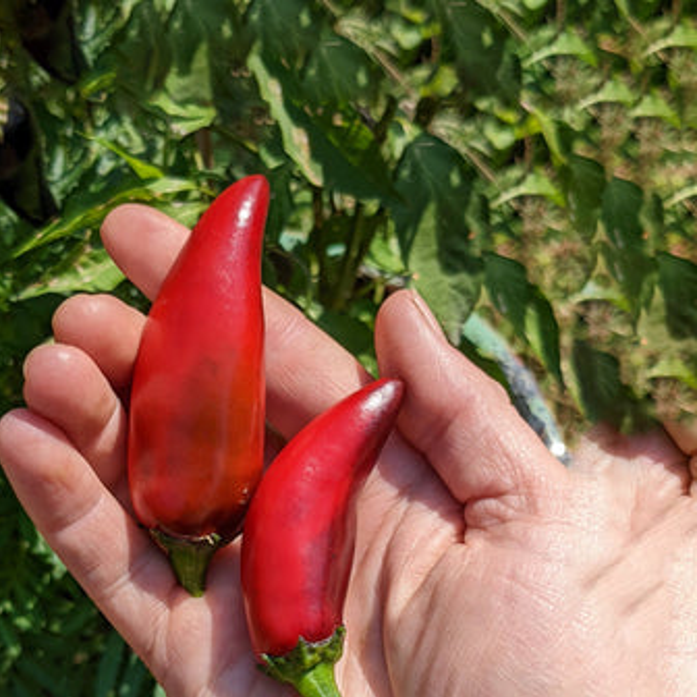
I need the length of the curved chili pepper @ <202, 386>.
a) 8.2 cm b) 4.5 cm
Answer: a) 8.2 cm
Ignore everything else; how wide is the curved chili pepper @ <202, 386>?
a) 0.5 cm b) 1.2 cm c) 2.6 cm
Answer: c) 2.6 cm
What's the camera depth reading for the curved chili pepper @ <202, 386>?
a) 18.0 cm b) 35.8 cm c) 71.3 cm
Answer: b) 35.8 cm
